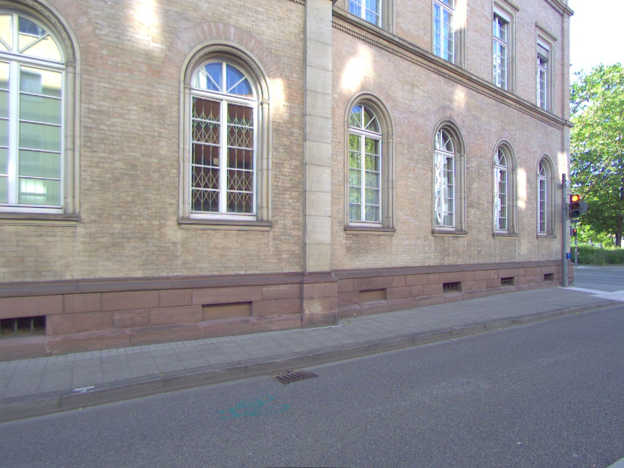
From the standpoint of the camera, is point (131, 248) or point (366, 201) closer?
point (131, 248)

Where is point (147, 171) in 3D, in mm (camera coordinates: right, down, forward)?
(-2463, -906, 5731)

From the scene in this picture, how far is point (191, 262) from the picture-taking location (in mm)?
6002

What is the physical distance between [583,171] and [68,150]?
4077cm

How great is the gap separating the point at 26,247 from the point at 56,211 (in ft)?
1.87

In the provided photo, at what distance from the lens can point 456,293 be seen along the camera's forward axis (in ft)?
33.3

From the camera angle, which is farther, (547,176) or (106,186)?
(547,176)

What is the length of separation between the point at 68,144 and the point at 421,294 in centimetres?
767

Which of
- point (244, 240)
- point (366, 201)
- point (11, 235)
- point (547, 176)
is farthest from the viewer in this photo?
point (547, 176)

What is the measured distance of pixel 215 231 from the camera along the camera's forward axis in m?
6.22

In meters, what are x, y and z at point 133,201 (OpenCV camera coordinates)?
(-2.62, -0.47, 5.61)

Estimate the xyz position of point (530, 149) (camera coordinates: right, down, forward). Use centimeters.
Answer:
(752, -281, 1333)

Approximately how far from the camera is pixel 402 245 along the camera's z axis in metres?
9.07

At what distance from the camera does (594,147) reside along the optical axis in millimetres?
27425

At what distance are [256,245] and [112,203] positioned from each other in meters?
2.26

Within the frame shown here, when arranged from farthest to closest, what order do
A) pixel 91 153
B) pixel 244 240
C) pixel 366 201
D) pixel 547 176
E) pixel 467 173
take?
pixel 547 176 → pixel 467 173 → pixel 366 201 → pixel 244 240 → pixel 91 153

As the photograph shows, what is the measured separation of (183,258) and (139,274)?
667 millimetres

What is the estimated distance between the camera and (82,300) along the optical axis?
5.11 m

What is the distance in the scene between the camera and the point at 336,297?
24.9 feet

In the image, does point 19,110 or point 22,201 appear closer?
point 22,201

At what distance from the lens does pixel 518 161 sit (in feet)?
42.0

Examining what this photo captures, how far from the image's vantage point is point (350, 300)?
25.8ft

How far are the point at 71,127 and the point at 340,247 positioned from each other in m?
4.96
